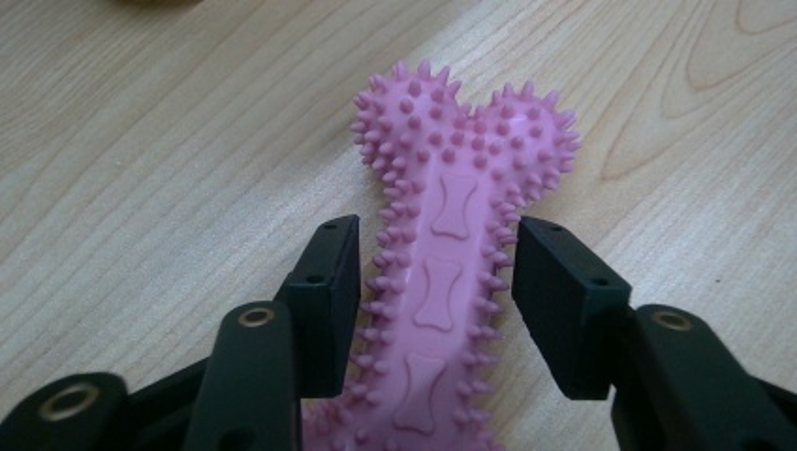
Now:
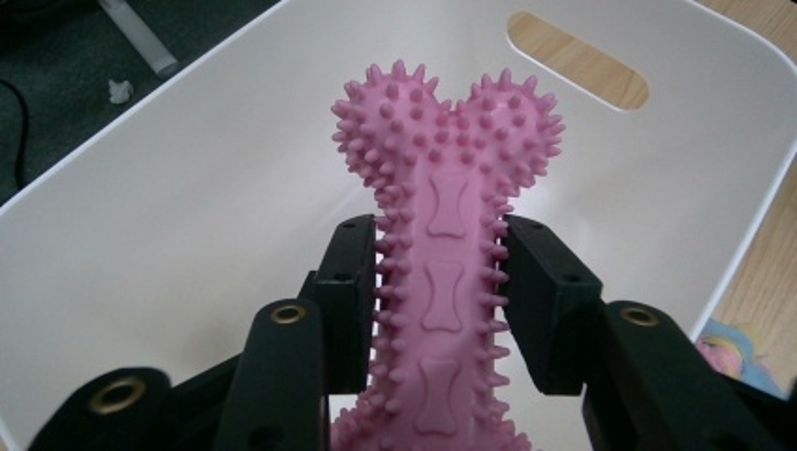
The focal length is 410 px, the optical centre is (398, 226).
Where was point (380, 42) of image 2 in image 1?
out of view
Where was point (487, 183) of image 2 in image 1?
moved
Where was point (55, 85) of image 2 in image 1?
out of view
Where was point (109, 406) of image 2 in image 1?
on the gripper
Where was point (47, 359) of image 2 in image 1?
out of view
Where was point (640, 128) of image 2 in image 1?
out of view
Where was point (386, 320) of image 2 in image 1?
on the gripper
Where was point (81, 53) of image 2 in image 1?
out of view
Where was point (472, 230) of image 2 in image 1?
moved
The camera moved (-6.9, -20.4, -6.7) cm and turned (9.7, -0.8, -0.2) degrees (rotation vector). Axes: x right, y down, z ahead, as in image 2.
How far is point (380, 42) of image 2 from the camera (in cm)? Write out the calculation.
Same point in image 1: out of view, so can't triangulate
Estimated depth ≈ 21.9 cm
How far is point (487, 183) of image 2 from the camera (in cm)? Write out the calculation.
Same point in image 1: it moved, so can't triangulate
Estimated depth ≈ 8.4 cm
